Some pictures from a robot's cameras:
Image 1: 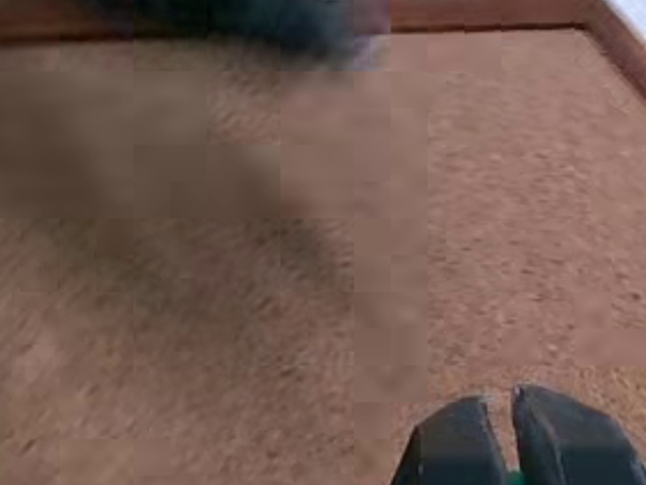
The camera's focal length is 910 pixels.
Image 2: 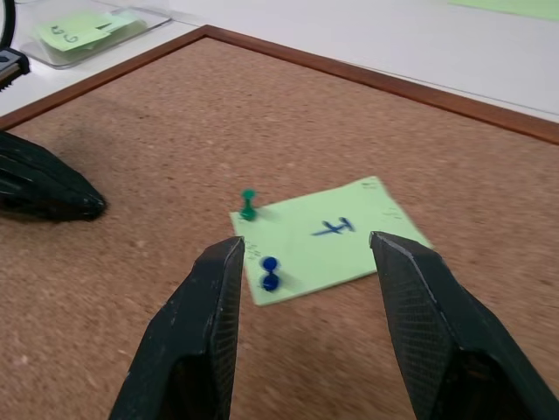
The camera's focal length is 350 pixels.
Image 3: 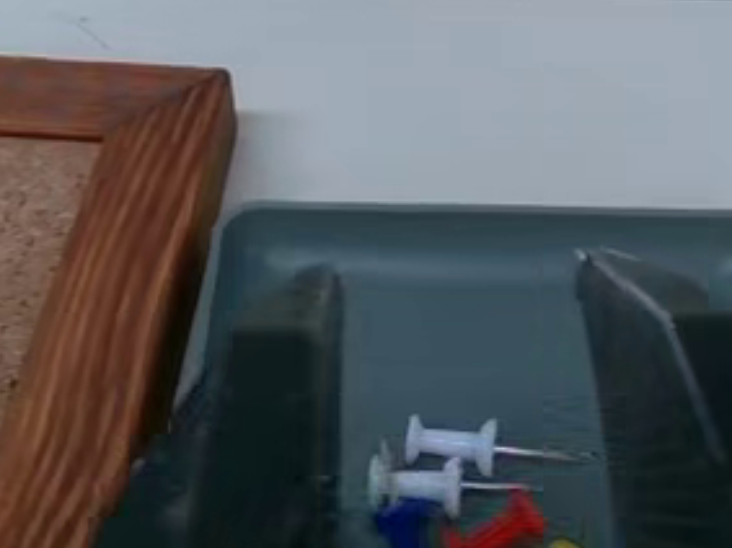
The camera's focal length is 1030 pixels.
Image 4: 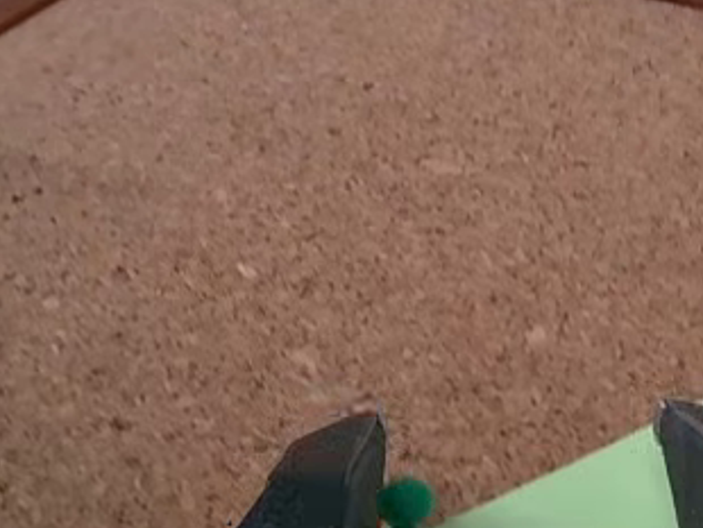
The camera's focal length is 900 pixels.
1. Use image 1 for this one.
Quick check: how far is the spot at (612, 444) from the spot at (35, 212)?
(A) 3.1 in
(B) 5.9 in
(B) 5.9 in
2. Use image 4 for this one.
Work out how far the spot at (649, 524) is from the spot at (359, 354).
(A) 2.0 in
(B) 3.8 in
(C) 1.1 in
(A) 2.0 in
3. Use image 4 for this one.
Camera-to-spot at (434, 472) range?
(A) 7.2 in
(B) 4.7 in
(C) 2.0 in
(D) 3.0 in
(B) 4.7 in
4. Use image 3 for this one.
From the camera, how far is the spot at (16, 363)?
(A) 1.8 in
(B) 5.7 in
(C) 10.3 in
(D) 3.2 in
(B) 5.7 in
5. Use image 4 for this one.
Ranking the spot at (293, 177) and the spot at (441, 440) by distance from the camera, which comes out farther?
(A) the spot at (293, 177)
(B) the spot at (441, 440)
(A) the spot at (293, 177)
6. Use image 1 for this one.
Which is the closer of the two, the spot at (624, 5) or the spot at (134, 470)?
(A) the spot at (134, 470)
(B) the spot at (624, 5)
(A) the spot at (134, 470)
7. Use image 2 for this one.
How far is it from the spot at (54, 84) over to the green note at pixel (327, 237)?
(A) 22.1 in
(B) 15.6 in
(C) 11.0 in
(C) 11.0 in
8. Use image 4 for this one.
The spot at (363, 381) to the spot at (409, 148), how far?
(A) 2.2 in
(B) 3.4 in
(A) 2.2 in
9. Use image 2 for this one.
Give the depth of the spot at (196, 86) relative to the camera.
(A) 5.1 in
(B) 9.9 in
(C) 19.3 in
(B) 9.9 in
